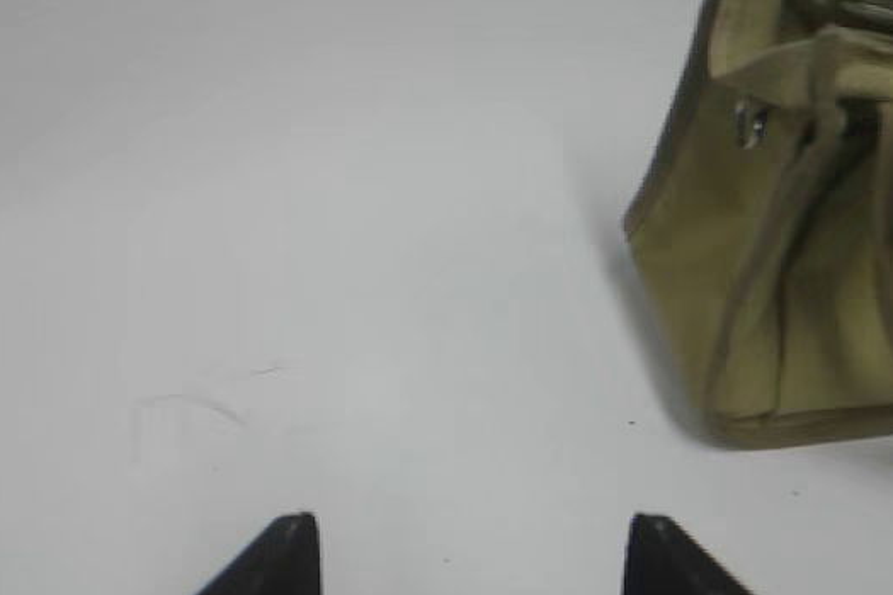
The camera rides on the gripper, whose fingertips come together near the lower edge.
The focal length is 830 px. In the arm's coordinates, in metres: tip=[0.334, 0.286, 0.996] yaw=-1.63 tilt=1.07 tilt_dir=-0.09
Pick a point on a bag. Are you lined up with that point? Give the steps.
Bag: pixel (812, 226)
Where the gripper would land, going straight down: below the image
Error right in the image ≈ 0.143 m
Error up in the image ≈ 0.209 m
Image right, in the arm's axes = (cos(yaw), sin(yaw)) = (cos(-1.63), sin(-1.63)) = (-0.059, -0.998)
Image up, in the arm's axes = (-sin(yaw), cos(yaw)) = (0.998, -0.059)
Move = error right * image right + error up * image up = 0.143 * (-0.059, -0.998) + 0.209 * (0.998, -0.059) = (0.200, -0.155) m
New position = tip + move = (0.334, 0.286) + (0.200, -0.155) = (0.534, 0.131) m
Length of the move = sqrt(0.200^2 + (-0.155)^2) = 0.253 m
Lined up (within 0.02 m)? 0.253 >= 0.02, so no
